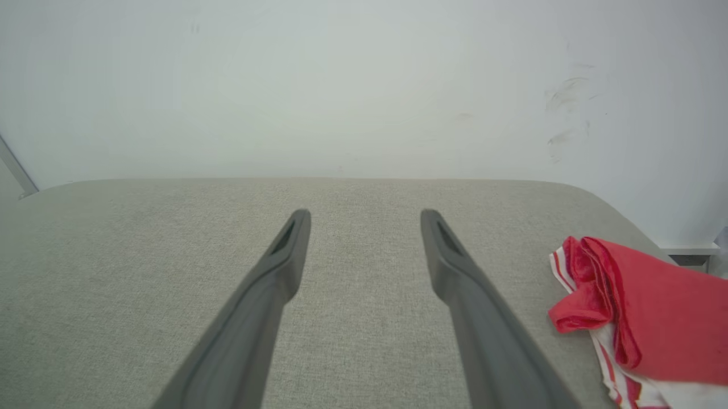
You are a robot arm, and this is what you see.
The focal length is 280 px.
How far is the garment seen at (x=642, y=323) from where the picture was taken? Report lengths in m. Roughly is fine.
It's 0.20m away.
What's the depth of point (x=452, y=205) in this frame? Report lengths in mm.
The depth is 401mm.
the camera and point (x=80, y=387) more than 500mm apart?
nope
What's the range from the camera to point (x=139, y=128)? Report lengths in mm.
Somewhere near 673mm.
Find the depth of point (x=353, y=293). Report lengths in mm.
That's 270mm.
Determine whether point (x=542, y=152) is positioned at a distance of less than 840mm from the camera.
yep
